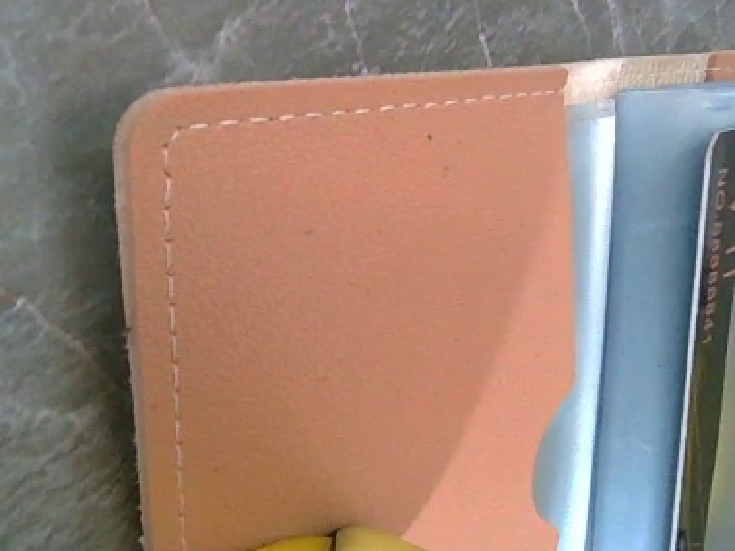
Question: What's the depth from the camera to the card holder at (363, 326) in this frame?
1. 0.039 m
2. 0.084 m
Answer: 2. 0.084 m

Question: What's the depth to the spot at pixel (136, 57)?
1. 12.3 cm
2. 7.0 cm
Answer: 2. 7.0 cm

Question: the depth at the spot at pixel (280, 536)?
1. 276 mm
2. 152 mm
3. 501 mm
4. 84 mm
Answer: 4. 84 mm

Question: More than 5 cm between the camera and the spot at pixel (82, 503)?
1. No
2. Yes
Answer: 2. Yes

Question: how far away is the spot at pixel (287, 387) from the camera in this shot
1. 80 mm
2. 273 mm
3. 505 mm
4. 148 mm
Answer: 1. 80 mm

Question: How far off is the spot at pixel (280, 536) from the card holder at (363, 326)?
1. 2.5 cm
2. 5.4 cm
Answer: 1. 2.5 cm

